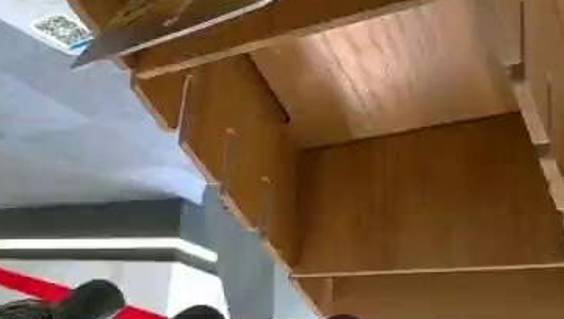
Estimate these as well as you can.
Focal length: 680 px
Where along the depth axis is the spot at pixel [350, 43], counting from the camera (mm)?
231mm

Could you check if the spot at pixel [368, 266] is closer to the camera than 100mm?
no

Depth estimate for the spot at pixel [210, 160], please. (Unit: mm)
226mm

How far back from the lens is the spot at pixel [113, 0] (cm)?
18.8cm

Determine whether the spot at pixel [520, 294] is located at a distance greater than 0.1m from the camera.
yes

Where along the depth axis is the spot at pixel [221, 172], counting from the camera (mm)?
231mm

